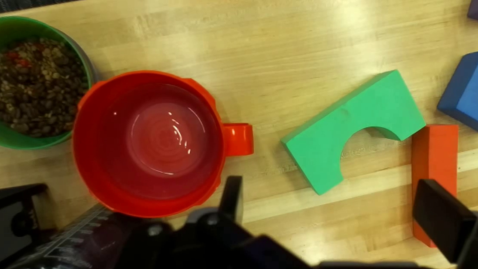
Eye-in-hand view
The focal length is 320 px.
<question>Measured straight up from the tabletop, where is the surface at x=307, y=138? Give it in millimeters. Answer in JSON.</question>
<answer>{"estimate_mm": 34}</answer>
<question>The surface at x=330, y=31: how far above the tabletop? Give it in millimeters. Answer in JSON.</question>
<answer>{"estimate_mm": 0}</answer>
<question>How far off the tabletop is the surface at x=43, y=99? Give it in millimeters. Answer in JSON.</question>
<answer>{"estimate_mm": 24}</answer>
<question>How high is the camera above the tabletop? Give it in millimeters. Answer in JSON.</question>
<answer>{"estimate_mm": 378}</answer>
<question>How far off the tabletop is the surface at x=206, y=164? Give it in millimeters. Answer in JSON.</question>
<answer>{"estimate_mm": 16}</answer>
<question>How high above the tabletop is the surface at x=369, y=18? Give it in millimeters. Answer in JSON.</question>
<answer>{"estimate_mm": 0}</answer>
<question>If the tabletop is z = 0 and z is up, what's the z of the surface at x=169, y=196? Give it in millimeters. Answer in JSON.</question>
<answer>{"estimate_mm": 39}</answer>
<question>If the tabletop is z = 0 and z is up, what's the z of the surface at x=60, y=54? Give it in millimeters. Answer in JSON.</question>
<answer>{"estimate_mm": 21}</answer>
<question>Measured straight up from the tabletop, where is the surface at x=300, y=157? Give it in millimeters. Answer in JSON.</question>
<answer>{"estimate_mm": 34}</answer>
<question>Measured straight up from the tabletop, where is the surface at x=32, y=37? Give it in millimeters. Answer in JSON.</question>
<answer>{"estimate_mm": 16}</answer>
